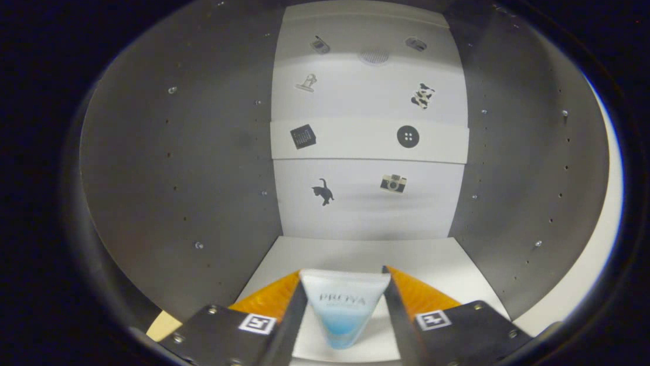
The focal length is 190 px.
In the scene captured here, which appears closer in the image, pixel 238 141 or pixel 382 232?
pixel 238 141

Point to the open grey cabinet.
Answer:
[172,170]

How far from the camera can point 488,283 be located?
152 mm

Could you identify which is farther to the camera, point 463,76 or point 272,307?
point 463,76

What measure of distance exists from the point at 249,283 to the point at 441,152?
37.6cm

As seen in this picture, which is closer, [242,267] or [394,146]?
[242,267]

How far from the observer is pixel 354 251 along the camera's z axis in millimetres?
276

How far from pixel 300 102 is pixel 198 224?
0.260m

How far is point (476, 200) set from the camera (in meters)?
0.239

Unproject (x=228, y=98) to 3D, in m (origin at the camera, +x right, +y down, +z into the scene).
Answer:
(-0.117, -0.117, 0.189)

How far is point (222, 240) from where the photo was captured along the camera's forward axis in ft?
0.603

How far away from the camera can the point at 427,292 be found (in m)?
0.089

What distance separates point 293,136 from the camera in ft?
1.029

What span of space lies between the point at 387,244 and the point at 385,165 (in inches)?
5.89

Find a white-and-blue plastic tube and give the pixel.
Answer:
(342,311)

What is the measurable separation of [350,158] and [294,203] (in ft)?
0.439

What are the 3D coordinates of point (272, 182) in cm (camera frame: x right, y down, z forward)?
(-9.2, -0.3, 32.5)

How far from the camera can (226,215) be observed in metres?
0.198

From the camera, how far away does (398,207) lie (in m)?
0.316
